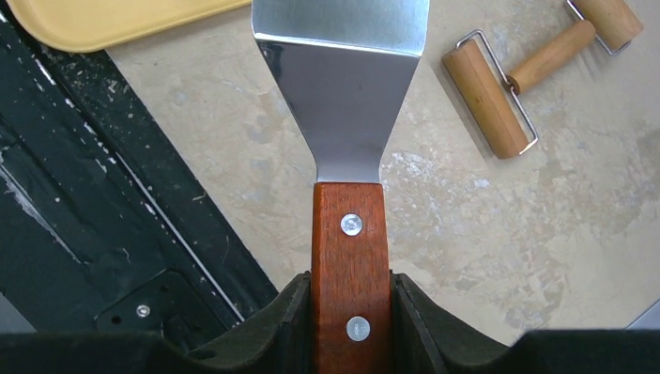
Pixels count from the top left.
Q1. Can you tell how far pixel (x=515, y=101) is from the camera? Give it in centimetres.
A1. It's 35.8 centimetres away.

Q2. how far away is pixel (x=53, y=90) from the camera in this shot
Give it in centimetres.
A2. It's roughly 29.2 centimetres from the lens.

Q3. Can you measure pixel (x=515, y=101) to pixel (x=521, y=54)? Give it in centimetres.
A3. I'd say 4.7 centimetres.

